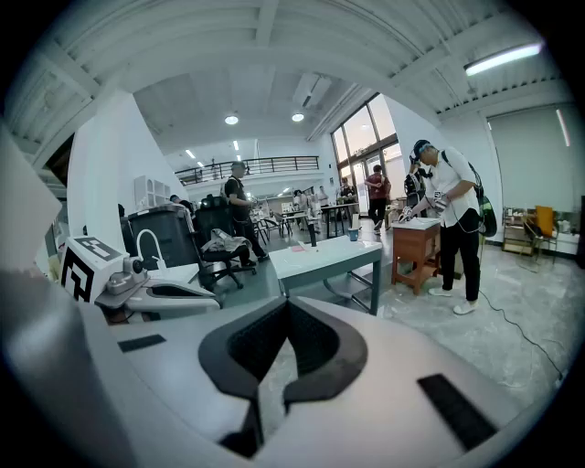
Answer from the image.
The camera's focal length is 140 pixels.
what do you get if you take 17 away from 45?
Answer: taking 17 away from 45 leaves 28.
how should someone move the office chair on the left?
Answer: roll it gently by its back
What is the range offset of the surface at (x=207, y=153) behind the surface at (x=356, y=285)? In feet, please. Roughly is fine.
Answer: 14 ft
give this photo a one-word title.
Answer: workspace
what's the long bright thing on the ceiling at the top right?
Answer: a strip light
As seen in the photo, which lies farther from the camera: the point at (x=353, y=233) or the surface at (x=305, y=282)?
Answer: the point at (x=353, y=233)
